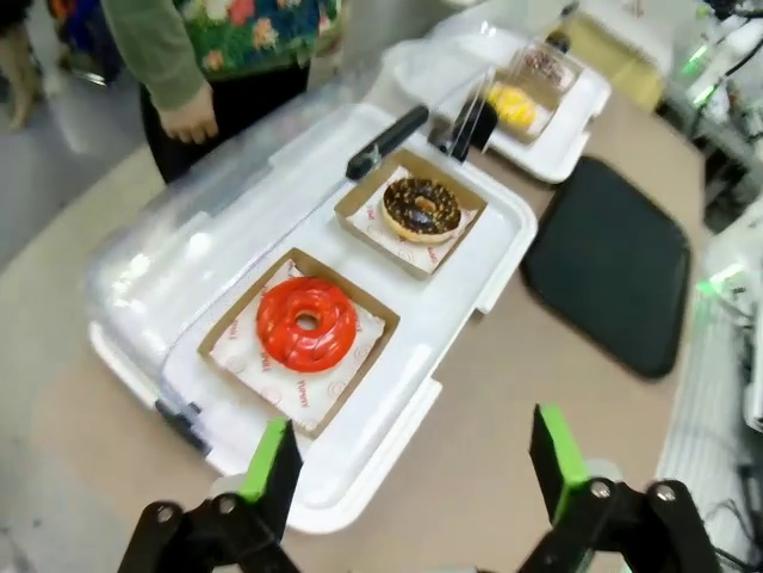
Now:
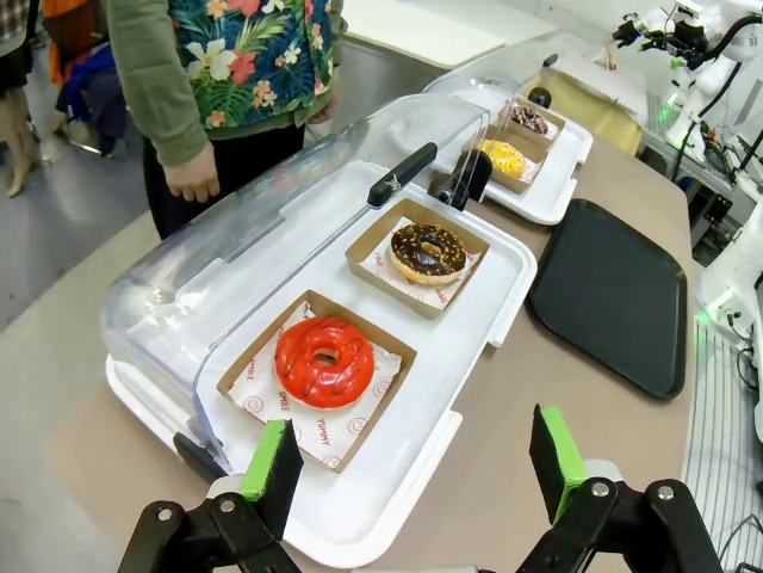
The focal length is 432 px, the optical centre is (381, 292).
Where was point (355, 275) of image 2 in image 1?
[345, 229]
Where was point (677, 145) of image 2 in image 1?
[699, 101]
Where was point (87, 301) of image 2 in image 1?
[89, 233]
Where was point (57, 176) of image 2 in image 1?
[61, 107]
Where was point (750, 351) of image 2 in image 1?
[750, 329]
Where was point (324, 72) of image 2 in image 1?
[331, 7]
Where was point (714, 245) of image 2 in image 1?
[728, 207]
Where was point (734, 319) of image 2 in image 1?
[739, 294]
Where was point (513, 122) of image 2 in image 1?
[527, 66]
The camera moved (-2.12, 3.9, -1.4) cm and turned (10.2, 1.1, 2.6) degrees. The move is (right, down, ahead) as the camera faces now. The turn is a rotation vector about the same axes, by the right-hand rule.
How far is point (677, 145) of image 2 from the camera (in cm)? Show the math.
Match in image 1: (699, 101)
Lens distortion: too large to triangulate
Depth ≈ 133.2 cm
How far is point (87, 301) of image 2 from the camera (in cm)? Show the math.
Match in image 1: (89, 233)
Lens distortion: too large to triangulate
Depth ≈ 133.4 cm
